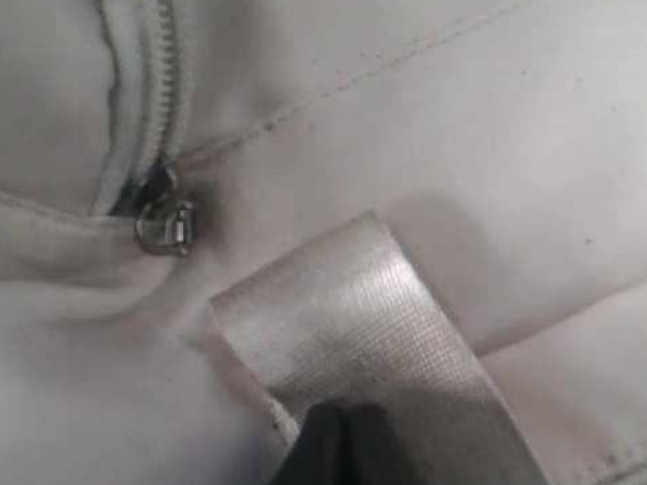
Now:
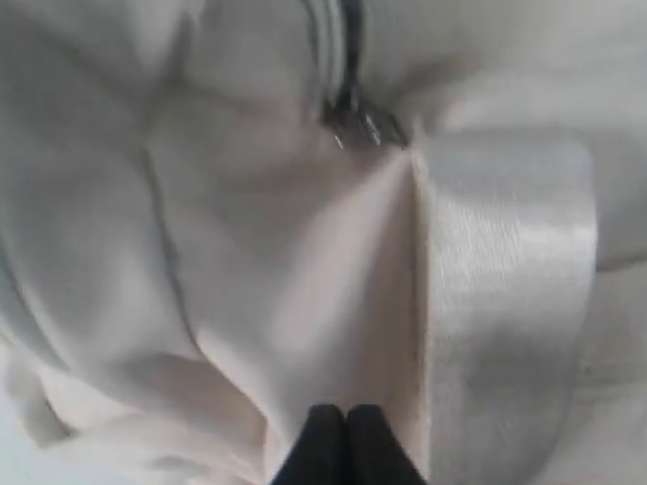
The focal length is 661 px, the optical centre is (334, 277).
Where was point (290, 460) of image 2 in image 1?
on the gripper
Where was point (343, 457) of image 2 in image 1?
on the gripper
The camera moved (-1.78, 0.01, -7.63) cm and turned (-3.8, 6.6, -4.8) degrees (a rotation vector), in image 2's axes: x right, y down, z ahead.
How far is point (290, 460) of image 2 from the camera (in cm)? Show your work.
Match in image 1: it moves with the camera, so can't triangulate
Depth ≈ 9.5 cm
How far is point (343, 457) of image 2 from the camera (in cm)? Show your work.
Match in image 1: it moves with the camera, so can't triangulate
Depth ≈ 9.6 cm
